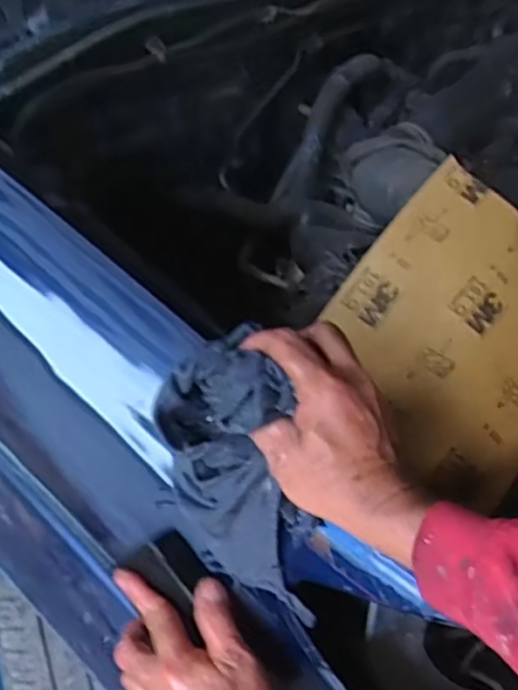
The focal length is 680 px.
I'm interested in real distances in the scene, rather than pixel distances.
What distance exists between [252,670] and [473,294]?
375 millimetres

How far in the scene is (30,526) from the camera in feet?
2.105

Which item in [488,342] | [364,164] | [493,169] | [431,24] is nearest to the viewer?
[488,342]

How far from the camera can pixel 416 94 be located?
45.37 inches

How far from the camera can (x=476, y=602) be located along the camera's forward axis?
0.319 m

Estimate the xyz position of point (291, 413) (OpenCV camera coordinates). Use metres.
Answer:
(0.020, 0.042, 0.406)

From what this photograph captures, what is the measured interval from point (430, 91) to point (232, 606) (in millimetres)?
917

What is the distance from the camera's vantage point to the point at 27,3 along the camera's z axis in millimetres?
860

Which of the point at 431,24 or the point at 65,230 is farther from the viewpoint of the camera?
the point at 431,24

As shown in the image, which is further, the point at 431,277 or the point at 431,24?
the point at 431,24

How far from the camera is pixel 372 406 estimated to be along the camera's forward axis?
401 mm

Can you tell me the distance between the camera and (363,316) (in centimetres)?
62.2

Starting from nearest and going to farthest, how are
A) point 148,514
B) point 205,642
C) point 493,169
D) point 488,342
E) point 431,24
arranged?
point 205,642
point 148,514
point 488,342
point 493,169
point 431,24

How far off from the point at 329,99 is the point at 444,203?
519 millimetres

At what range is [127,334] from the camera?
521 millimetres

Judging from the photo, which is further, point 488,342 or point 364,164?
point 364,164

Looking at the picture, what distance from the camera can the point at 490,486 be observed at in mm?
562

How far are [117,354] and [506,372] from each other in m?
0.335

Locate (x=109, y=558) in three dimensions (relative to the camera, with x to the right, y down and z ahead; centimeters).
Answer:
(-13.0, 18.7, 58.9)

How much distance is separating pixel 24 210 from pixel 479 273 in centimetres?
39.0

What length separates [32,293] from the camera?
56.9cm

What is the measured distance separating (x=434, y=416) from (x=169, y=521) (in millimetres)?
244

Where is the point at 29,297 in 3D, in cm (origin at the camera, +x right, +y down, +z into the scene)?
(-17.8, -3.4, 56.9)
